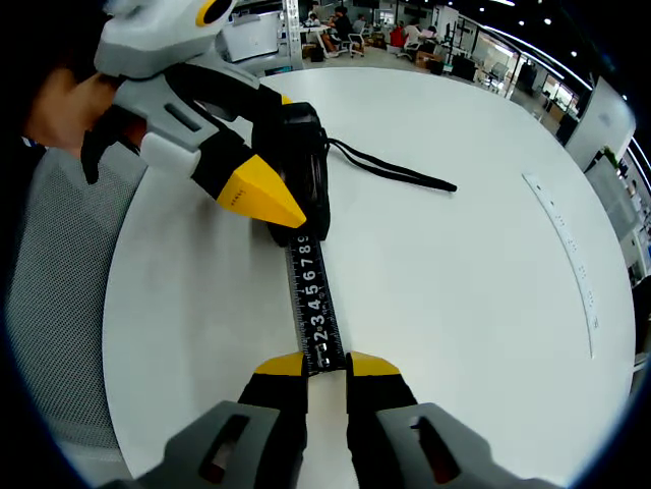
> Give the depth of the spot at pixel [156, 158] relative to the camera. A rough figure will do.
7 centimetres.
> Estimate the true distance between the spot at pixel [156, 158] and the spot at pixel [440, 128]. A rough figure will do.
34 centimetres.
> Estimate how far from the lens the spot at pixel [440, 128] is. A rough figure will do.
25 centimetres.
